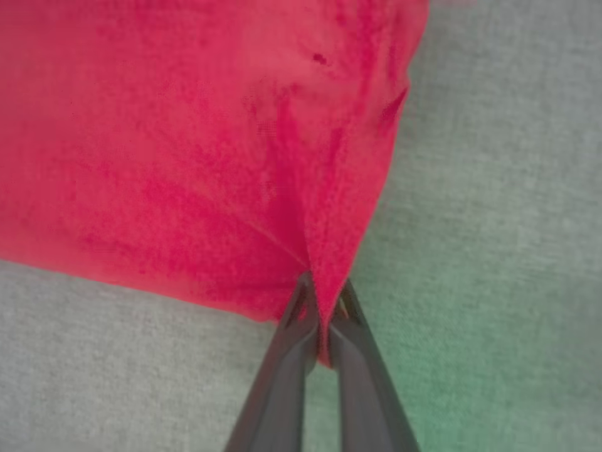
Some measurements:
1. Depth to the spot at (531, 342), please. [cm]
9.8
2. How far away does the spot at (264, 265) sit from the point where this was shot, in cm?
9.8
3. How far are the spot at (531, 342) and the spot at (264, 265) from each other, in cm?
9.1
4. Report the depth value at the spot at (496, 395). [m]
0.100
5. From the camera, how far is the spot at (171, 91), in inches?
4.0
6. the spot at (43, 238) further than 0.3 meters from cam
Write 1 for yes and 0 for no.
0
